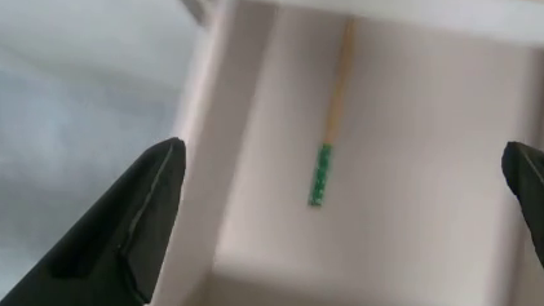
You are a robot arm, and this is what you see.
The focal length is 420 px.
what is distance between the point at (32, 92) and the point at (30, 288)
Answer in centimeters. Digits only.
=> 104.7
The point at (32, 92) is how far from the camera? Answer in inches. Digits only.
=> 39.0
